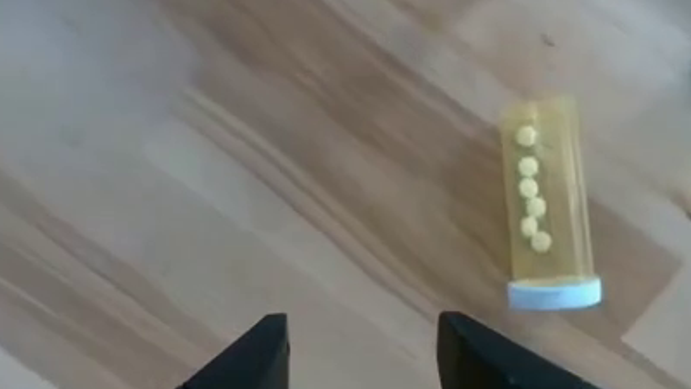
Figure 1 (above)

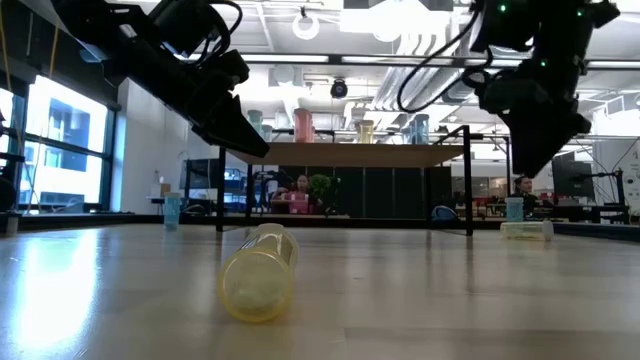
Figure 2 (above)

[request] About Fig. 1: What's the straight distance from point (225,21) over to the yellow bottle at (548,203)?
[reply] 12.5 centimeters
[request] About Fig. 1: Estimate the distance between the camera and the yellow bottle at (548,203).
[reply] 19.0 centimeters
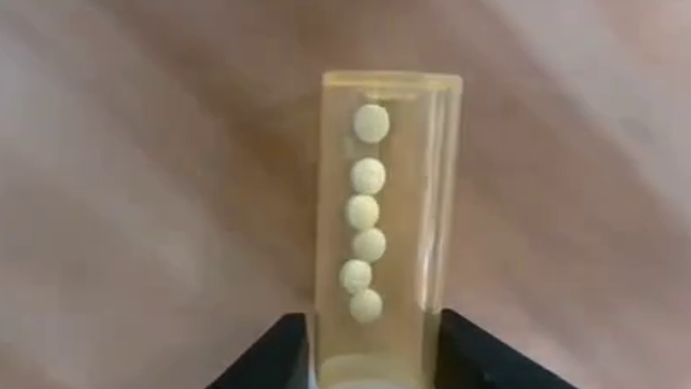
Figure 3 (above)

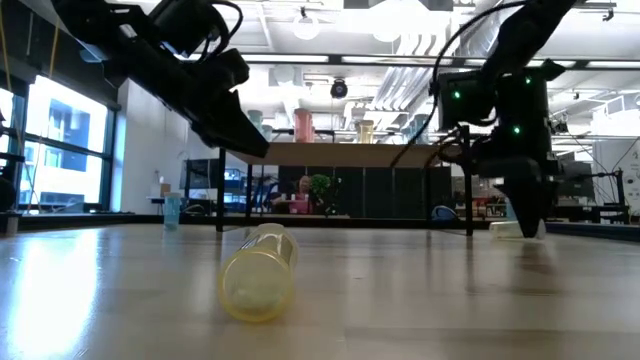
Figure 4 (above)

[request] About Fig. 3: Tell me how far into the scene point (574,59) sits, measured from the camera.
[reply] 10.8 centimeters
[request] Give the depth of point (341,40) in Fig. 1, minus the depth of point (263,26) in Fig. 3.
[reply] 9.3 centimeters
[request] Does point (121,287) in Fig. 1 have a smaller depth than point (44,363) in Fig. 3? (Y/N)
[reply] N
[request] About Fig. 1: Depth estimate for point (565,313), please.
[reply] 19.0 centimeters
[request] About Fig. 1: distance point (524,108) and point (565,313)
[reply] 7.0 centimeters
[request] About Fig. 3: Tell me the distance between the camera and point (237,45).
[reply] 10.0 centimeters
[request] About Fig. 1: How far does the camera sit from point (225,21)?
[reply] 19.3 centimeters
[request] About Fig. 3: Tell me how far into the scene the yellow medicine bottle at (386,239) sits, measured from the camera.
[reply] 9.8 centimeters
